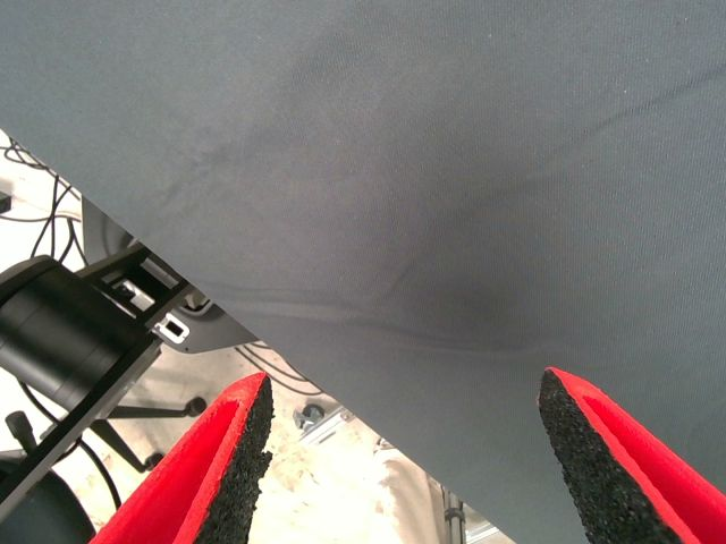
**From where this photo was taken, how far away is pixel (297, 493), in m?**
It's about 1.713 m away.

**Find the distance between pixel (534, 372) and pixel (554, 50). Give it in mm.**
It comes to 163 mm.

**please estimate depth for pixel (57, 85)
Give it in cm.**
It's 20.5 cm away.

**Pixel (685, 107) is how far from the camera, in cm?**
I'd say 18.1 cm.

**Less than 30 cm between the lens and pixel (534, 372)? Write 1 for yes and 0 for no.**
1

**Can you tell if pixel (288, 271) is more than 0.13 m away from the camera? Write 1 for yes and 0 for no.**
1

